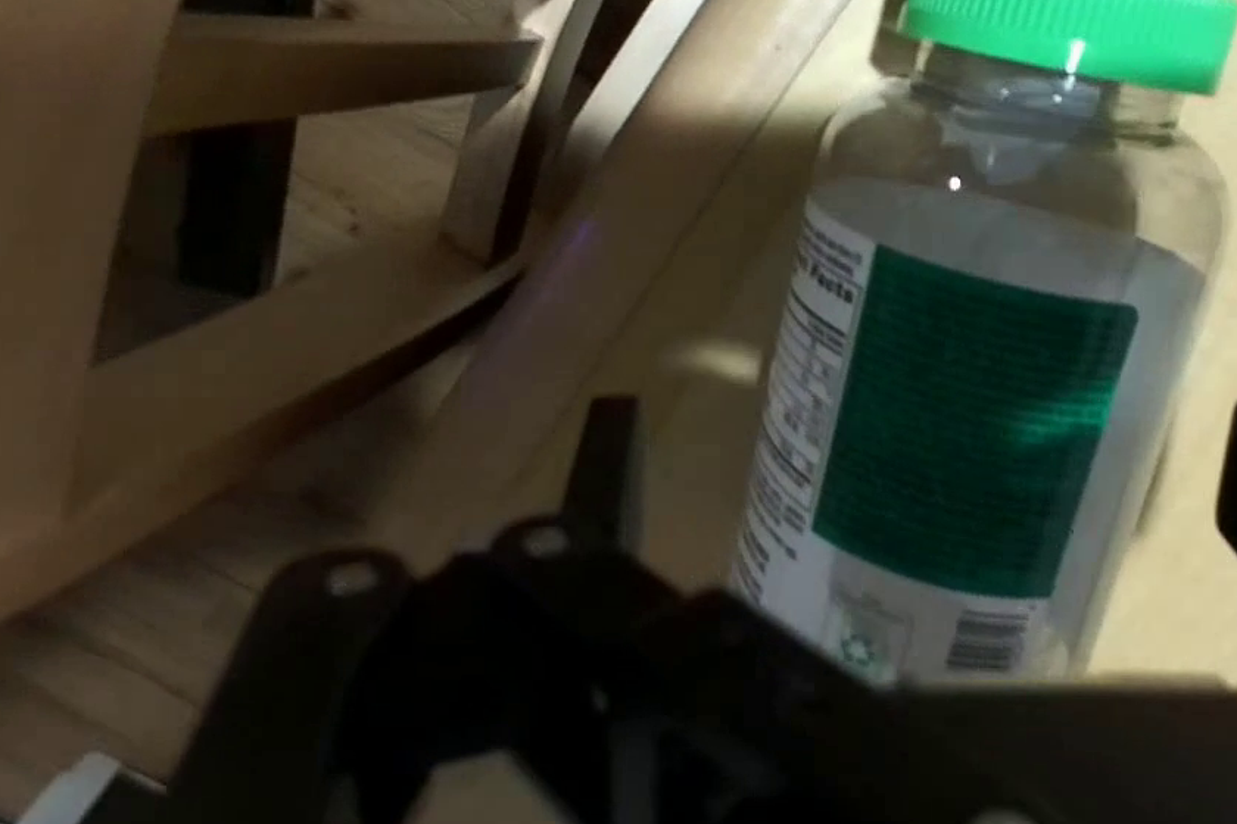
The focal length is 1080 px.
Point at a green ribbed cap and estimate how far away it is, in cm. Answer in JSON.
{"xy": [1056, 15], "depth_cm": 17.5}
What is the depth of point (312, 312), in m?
0.376
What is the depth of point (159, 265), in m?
1.066
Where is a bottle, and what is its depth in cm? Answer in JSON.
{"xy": [1010, 236], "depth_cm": 18.2}
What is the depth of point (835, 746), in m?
0.079
